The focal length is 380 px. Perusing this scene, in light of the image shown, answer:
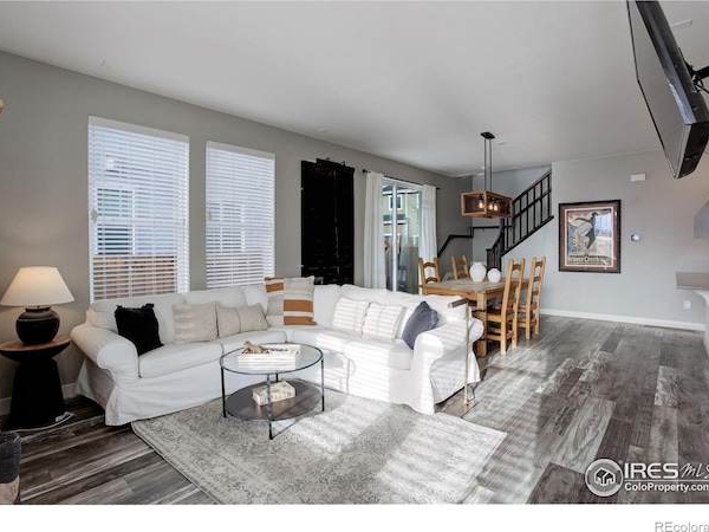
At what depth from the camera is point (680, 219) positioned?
5.93 meters

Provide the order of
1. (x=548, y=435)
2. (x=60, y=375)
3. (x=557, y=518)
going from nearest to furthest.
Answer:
(x=557, y=518) < (x=548, y=435) < (x=60, y=375)

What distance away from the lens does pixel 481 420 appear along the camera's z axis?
2822 mm

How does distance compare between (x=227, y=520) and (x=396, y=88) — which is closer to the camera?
(x=227, y=520)

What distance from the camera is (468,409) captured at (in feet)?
9.84

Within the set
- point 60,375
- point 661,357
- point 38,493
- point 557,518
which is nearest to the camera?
point 557,518

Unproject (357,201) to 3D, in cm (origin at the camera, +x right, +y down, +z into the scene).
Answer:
(5, -101, 600)

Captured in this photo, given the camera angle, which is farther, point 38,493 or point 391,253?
point 391,253

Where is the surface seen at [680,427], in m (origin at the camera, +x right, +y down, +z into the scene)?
(2.28, 1.13, 2.69)

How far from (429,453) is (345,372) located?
1.17m

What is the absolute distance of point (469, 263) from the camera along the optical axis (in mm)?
8986

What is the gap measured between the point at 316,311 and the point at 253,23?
8.84 ft

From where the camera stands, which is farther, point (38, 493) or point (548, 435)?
point (548, 435)

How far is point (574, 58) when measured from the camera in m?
3.03

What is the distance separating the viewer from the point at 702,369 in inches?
156

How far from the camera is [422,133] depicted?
16.7 feet

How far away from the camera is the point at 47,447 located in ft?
8.08

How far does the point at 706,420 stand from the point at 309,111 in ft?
14.7

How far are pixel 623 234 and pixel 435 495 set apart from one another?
248 inches

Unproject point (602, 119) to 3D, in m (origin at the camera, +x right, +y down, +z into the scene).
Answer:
(2.94, -1.73, 4.54)

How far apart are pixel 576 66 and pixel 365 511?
3.59 metres

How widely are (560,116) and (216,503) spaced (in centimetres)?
494

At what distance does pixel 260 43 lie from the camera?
2.83 m
